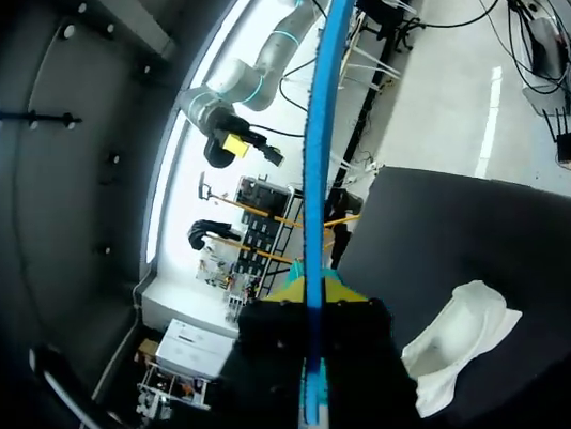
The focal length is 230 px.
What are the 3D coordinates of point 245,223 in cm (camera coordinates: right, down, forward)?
(-54.7, 11.9, 304.3)

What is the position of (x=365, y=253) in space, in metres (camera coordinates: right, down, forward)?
(0.233, 0.117, 0.632)

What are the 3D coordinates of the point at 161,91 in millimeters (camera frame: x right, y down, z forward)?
(-1799, -1657, 2474)

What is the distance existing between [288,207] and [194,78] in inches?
84.36

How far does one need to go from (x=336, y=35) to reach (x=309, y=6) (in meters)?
0.816

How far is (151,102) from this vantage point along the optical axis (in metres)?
2.501

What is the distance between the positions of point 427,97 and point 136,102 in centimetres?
359.3

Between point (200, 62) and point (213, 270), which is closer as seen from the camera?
point (200, 62)

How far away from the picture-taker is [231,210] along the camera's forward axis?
3284mm

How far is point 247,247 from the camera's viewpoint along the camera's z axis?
287.2 cm

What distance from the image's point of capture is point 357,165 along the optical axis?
2.923 m

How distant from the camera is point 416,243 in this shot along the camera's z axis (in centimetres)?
42.2

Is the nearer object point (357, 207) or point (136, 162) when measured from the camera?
point (357, 207)

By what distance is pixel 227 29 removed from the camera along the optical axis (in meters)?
2.365

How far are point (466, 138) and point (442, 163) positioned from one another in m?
0.283

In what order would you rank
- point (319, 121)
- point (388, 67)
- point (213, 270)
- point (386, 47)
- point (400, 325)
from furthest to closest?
point (213, 270), point (386, 47), point (388, 67), point (400, 325), point (319, 121)

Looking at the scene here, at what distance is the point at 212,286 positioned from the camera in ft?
12.221

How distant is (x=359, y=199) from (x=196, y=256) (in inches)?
107.41

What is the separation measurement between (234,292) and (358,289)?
352.1 cm

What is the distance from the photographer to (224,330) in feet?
10.261

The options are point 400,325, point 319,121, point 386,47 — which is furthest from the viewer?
point 386,47

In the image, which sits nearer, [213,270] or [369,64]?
[369,64]

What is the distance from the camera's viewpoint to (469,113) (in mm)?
1048
